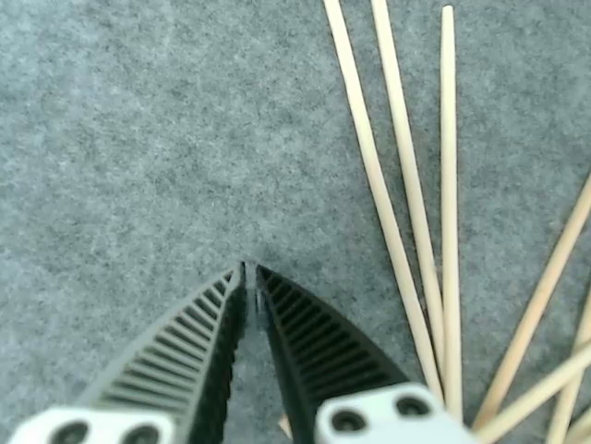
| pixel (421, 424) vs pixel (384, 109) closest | pixel (421, 424) |
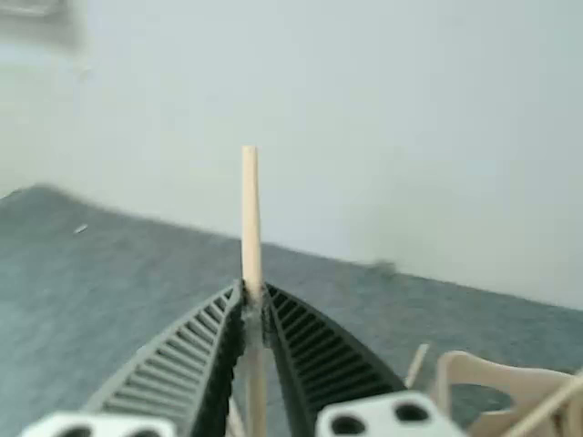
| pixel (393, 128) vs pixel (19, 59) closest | pixel (393, 128) |
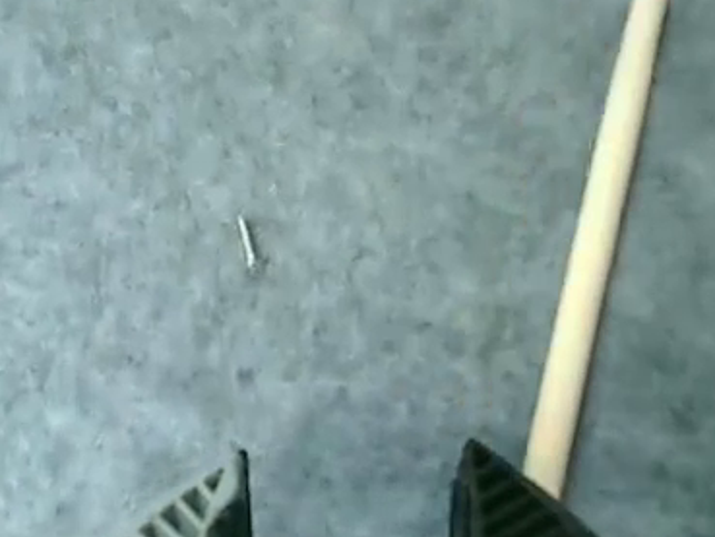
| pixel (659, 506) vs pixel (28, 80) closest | pixel (659, 506) |
